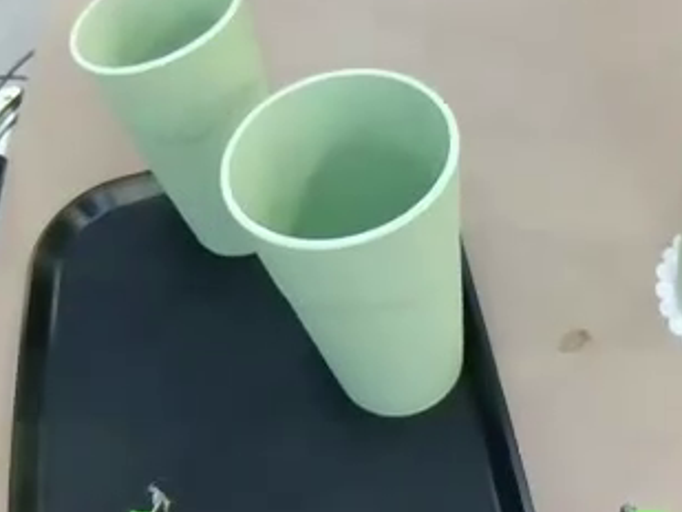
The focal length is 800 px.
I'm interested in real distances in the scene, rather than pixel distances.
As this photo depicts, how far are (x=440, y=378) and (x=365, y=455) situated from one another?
0.054 meters

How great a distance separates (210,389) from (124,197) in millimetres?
159

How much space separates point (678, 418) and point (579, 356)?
0.197 feet

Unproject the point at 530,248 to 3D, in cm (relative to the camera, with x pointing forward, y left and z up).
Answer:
(43.4, -10.5, 0.5)

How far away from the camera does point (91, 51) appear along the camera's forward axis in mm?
367

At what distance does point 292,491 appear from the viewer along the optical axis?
0.377 metres

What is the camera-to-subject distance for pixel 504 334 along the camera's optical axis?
0.406 meters

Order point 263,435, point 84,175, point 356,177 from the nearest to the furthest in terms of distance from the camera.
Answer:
point 356,177 → point 263,435 → point 84,175

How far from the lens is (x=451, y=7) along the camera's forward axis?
56.9cm

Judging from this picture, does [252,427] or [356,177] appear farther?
[252,427]

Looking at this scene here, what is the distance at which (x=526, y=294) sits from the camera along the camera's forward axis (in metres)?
0.417

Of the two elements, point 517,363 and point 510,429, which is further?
point 517,363

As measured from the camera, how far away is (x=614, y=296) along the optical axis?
1.327ft

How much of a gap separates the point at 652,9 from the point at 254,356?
37.3cm

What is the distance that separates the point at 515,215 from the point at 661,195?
87 millimetres

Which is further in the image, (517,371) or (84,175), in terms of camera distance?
(84,175)

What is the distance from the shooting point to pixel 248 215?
29.7 centimetres

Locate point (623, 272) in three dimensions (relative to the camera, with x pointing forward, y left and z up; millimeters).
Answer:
(413, -152, -8)

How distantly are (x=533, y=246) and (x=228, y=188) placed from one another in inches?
8.31

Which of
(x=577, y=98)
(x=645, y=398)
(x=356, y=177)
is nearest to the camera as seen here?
(x=356, y=177)

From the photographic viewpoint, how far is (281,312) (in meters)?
0.439

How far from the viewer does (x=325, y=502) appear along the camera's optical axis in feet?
1.215

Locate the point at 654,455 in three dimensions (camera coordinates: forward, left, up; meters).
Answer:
(0.351, -0.149, -0.094)
